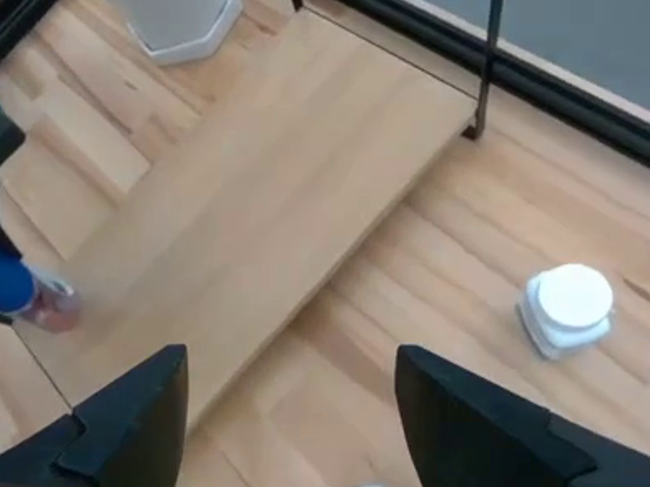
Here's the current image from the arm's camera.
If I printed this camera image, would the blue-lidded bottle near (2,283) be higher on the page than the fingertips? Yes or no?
Yes
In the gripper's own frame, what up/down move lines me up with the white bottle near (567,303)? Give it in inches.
Down by 2.9 in
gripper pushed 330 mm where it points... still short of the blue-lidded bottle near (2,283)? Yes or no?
No
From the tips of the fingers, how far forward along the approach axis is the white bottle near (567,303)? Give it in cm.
20.0 cm
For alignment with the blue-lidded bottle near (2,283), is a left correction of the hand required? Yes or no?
Yes
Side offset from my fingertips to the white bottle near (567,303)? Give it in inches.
Right by 7.1 in
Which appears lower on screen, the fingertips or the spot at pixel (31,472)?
The spot at pixel (31,472)
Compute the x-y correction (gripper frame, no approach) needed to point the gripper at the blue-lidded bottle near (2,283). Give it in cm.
Left by 18.4 cm and down by 8.5 cm
